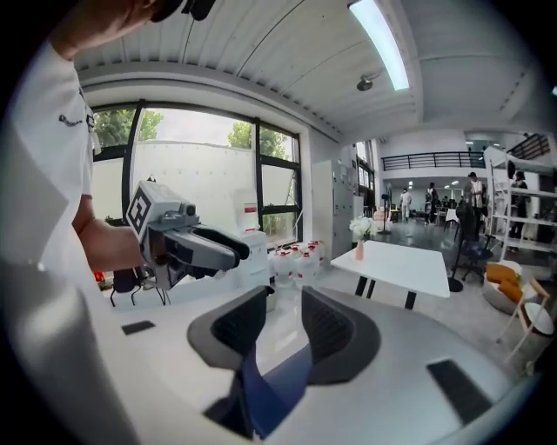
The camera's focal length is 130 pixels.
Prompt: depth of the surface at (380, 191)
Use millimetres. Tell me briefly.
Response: The surface at (380, 191) is at a depth of 5278mm.

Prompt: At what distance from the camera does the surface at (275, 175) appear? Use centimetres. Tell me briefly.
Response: From the viewpoint of this photo, the surface at (275, 175) is 220.5cm away.

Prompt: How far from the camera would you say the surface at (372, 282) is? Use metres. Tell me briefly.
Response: The surface at (372, 282) has a depth from the camera of 1.015m.

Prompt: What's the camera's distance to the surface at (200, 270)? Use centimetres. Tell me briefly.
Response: The surface at (200, 270) sits 16.3cm from the camera.

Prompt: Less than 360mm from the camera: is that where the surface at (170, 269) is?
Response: Yes.

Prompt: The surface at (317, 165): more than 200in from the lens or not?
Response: No.

